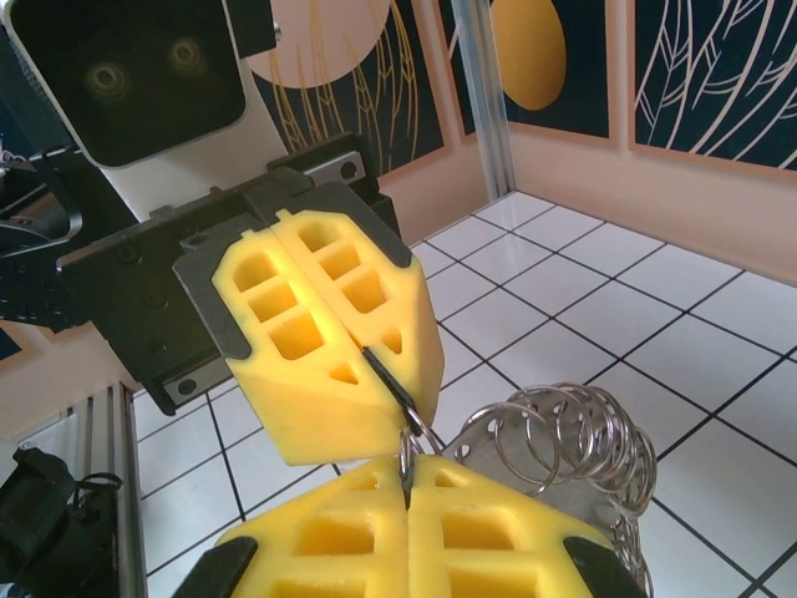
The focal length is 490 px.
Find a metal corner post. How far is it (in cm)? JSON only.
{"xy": [475, 50], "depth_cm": 77.7}
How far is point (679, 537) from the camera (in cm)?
35.9
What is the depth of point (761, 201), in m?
0.530
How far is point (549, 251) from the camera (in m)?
0.696
